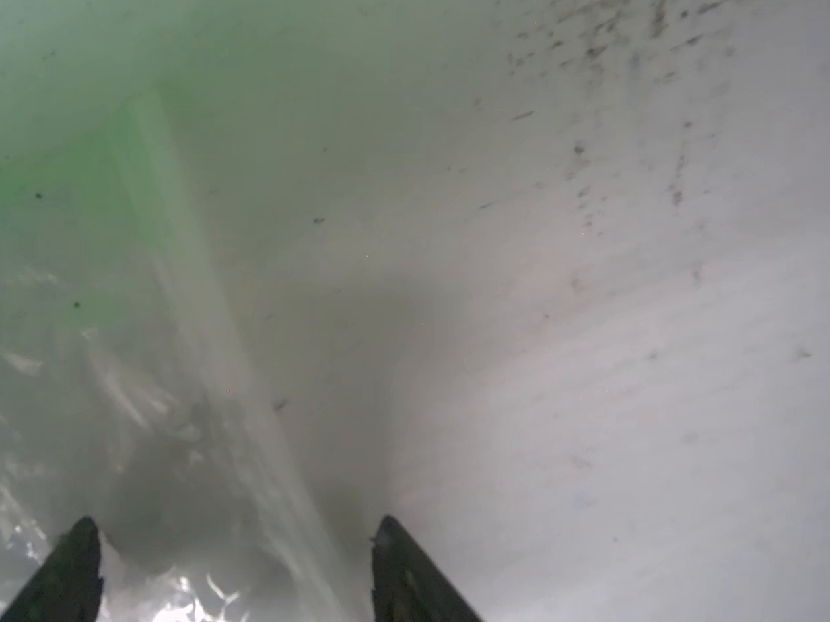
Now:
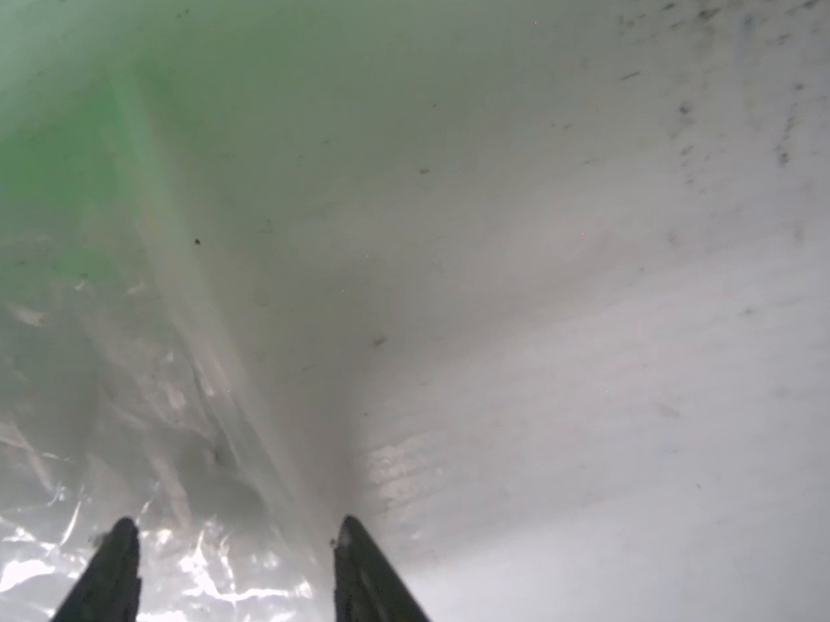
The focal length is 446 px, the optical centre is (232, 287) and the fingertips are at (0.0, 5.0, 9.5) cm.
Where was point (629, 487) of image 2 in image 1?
[547, 546]
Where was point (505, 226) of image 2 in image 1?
[409, 275]
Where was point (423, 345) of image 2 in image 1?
[357, 394]
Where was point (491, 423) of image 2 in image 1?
[408, 484]
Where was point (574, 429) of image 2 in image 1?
[490, 488]
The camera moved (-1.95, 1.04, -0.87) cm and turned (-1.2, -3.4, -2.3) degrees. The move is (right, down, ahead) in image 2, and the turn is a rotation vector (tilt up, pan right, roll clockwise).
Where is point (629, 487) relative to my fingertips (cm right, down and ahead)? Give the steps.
Match in image 1: (547, 546)
Lens distortion: small
Corrected for the turn = (547, 546) rotated by (1.2, 3.4, 2.3) degrees = (573, 558)
Disparity in y = 558 - 487 = 71 px
Pixels from centre = 558 - 287 = 271 px
Depth = (focal length * move down - pixels from centre * move ahead) / disparity = (446 * 1.04 - 271 * (-0.87)) / 71 = (463.84 - (-235.77)) / 71 = 699.61 / 71 = 9.9 cm
Right of the camera ≈ 8.8 cm
Down from the camera ≈ 4.2 cm
From the fingertips = (right, down, depth) - fingertips = (8.8, 4.2, 9.9) - (0.0, 5.0, 9.5) = (8.8, -0.8, 0.4) cm
Between the fingers? no
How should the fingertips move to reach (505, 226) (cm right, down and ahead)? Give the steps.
Match in image 1: (409, 275)
Lens distortion: small
Corrected for the turn = (409, 275) rotated by (1.2, 3.4, 2.3) degrees = (441, 273)
Disparity in x = 441 - 505 = -64 px
Pixels from centre = 441 - 232 = 209 px
Depth = (focal length * move right - pixels from centre * move ahead) / disparity = (446 * (-1.95) - 209 * (-0.87)) / (-64) = (-869.7 - (-181.83)) / (-64) = -687.87 / (-64) = 10.7 cm
Right of the camera = (x - centre x) * depth / focal length = (505 - 232) * 10.7 / 446 = 6.5 cm
Down from the camera = (y - centre y) * depth / focal length = (226 - 287) * 10.7 / 446 = -1.5 cm
From the fingertips = (right, down, depth) - fingertips = (6.5, -1.5, 10.7) - (0.0, 5.0, 9.5) = (6.5, -6.5, 1.2) cm
Between the fingers? no
